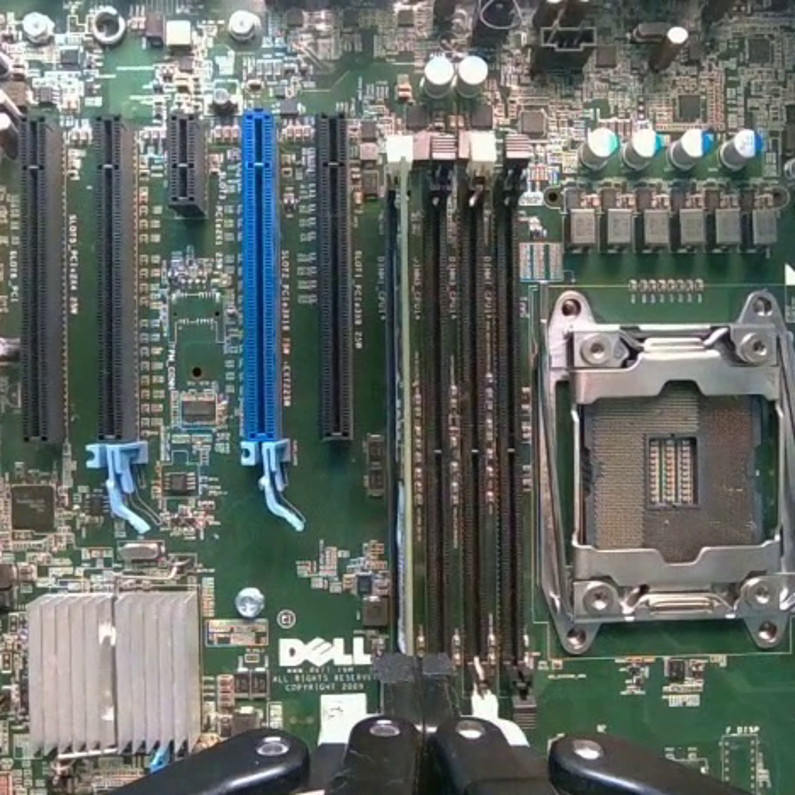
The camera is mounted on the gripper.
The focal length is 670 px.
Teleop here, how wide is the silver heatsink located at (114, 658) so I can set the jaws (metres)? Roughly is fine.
It measures about 0.04 m.
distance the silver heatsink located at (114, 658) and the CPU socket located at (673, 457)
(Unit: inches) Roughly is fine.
Around 7 in.
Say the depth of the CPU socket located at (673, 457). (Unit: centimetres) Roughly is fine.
Roughly 19 cm from the viewpoint.
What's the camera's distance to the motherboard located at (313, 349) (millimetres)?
Around 191 mm.
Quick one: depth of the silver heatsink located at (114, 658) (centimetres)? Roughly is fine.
It's about 18 cm away.
